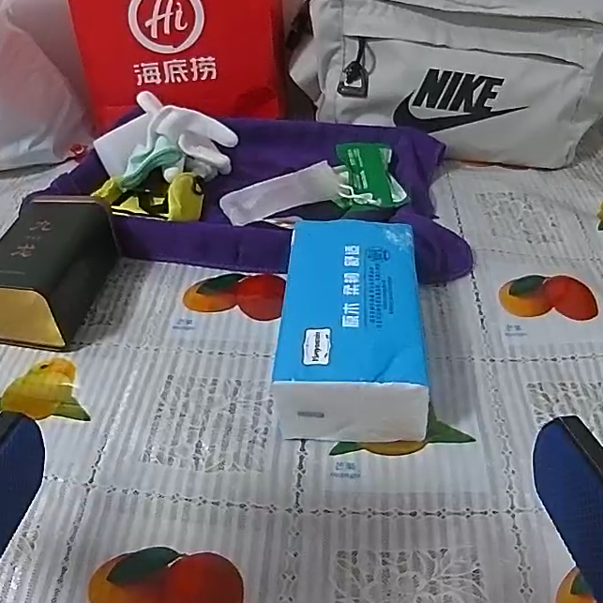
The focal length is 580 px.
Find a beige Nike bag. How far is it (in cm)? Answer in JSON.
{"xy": [504, 77], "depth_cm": 55.6}
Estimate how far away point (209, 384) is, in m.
0.38
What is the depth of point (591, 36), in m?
0.55
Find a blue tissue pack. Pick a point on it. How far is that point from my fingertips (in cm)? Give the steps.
Where the fingertips would meet: pixel (294, 410), depth ~ 12.9 cm
Blue tissue pack: pixel (348, 365), depth ~ 31.3 cm
Forward = object depth - fingertip depth = 31.3 - 12.9 = 18.4 cm
Right of the fingertips ~ 3.1 cm
Down from the fingertips ~ 2.6 cm
Distance = sqrt(forward**2 + right**2 + down**2) = sqrt(18.4**2 + 3.1**2 + 2.6**2) = 18.8 cm
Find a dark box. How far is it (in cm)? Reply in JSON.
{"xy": [35, 288], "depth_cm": 37.4}
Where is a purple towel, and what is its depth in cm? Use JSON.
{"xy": [269, 149], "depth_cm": 62.7}
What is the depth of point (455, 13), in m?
0.56
